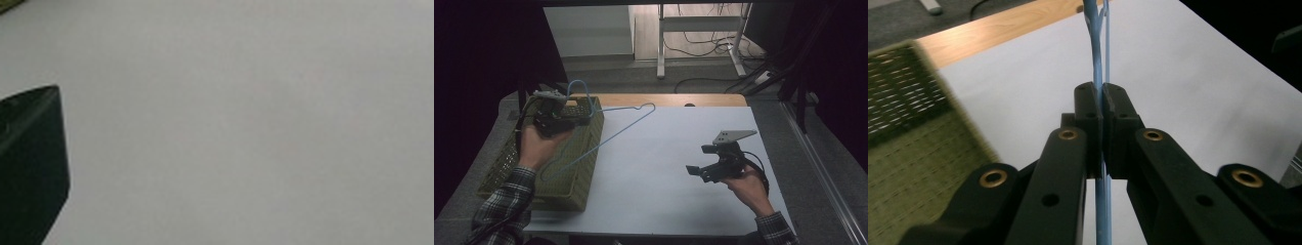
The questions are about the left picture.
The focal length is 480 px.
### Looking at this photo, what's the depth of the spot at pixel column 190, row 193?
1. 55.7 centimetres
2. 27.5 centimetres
2

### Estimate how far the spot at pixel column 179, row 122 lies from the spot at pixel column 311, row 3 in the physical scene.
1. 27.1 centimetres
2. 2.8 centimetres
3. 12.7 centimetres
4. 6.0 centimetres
3

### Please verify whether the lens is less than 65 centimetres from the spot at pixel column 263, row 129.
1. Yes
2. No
1

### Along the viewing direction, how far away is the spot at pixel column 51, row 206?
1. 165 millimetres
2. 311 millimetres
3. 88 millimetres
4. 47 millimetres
3

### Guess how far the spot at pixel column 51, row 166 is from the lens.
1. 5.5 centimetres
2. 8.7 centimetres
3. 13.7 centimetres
2

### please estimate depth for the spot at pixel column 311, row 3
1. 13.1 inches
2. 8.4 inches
1

